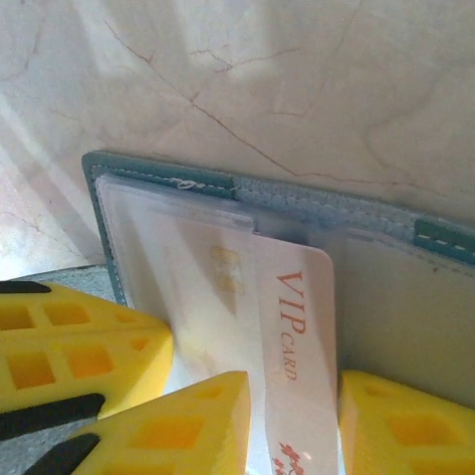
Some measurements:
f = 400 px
By how much, and which way, is the VIP card at column 297, row 341 off to the side of the gripper? -> 1 mm right.
The VIP card at column 297, row 341 relative to the end effector axis, up/down, as seen from the wrist camera? -> 15 mm up.
